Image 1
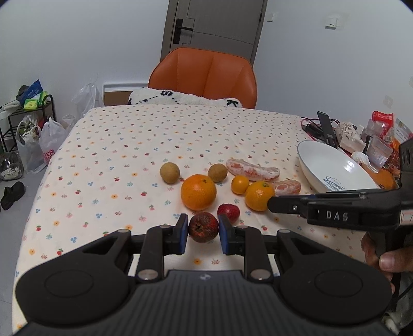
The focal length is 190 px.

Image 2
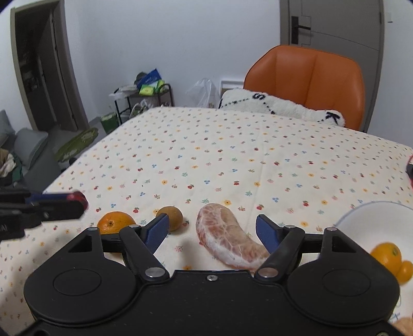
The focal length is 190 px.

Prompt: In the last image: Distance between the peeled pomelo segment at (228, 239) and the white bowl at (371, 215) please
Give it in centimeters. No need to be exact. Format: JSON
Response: {"value_cm": 15}

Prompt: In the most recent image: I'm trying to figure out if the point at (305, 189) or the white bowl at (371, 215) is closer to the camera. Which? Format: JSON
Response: {"value": "white bowl at (371, 215)"}

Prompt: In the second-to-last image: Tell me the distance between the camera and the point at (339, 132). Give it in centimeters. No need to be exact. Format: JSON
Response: {"value_cm": 52}

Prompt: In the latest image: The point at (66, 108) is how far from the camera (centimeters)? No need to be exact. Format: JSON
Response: {"value_cm": 209}

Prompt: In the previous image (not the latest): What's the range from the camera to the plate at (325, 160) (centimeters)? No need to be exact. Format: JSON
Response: {"value_cm": 37}

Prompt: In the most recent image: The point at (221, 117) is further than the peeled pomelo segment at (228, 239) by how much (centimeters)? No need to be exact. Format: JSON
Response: {"value_cm": 24}

